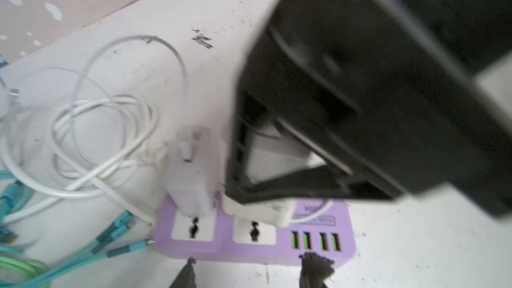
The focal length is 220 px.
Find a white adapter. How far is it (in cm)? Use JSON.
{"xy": [191, 174], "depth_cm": 14.8}
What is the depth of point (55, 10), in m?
0.410
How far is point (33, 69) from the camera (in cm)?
35.0
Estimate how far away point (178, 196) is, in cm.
15.5
